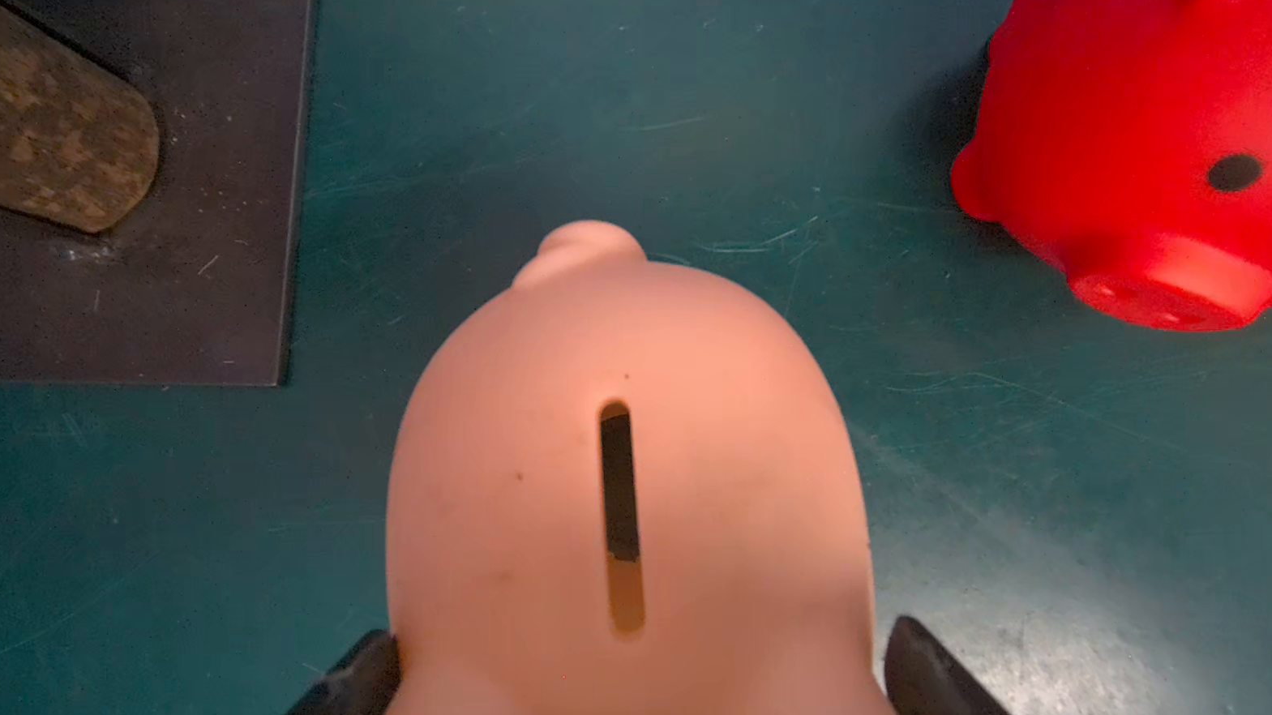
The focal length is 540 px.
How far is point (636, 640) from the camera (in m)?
0.08
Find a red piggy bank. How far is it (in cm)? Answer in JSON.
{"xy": [1192, 154], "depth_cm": 11.2}
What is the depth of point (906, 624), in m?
0.09
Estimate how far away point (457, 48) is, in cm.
19.6
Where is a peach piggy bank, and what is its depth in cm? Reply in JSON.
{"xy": [647, 434], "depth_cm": 8.8}
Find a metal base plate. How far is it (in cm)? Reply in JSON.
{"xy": [9, 296], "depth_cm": 18.6}
